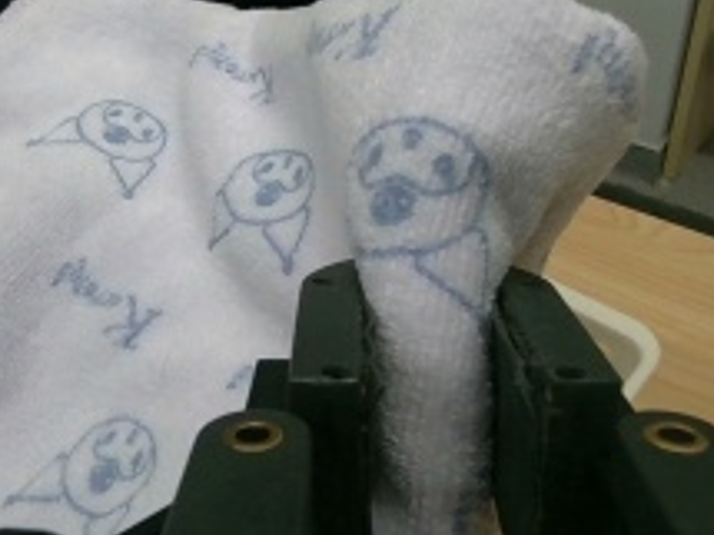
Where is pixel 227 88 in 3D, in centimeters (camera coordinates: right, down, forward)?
(-2.8, -3.8, 15.4)

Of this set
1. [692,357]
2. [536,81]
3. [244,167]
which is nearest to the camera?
[536,81]

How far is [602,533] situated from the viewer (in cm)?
7.5

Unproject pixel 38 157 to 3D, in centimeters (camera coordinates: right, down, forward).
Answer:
(-6.7, -2.3, 15.2)

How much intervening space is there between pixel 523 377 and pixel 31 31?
0.504 ft

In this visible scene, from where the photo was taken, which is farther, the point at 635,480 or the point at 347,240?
the point at 347,240

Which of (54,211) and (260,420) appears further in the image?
(54,211)

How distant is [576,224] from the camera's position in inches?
18.26

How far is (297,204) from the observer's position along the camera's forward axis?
0.120 metres

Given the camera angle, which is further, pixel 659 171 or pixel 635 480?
pixel 659 171

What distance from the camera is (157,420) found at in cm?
10.2

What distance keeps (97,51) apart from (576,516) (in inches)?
5.95

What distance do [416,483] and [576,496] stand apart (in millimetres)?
21

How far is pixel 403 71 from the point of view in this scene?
99mm

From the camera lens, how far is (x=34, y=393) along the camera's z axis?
116 mm

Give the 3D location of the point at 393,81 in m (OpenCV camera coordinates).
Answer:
(0.005, -0.026, 0.100)

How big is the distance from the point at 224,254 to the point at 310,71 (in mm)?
37

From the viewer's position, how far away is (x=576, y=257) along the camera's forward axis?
1.441ft

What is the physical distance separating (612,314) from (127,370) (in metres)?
0.224

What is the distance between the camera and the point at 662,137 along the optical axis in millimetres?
1425

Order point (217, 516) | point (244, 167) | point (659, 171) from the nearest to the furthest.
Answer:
point (217, 516), point (244, 167), point (659, 171)

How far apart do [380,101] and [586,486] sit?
5.6 cm

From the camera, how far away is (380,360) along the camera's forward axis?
0.093 m
